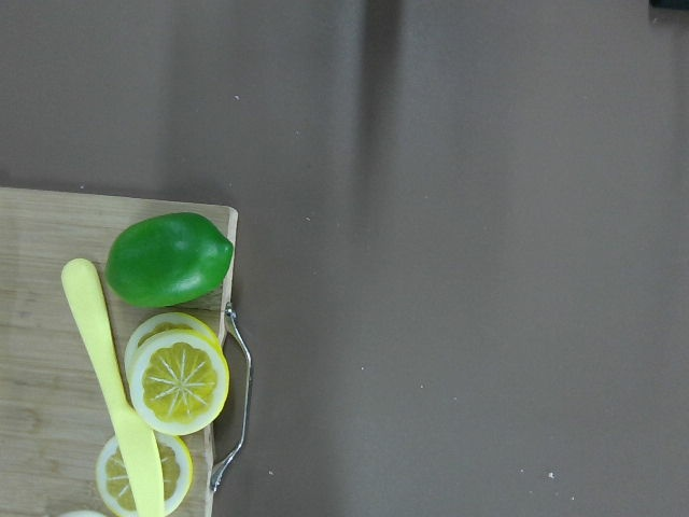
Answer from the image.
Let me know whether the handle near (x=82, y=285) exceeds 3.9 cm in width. No.
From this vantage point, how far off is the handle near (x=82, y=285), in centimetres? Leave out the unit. 29.8
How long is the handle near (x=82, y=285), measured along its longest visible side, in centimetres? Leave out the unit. 9.3
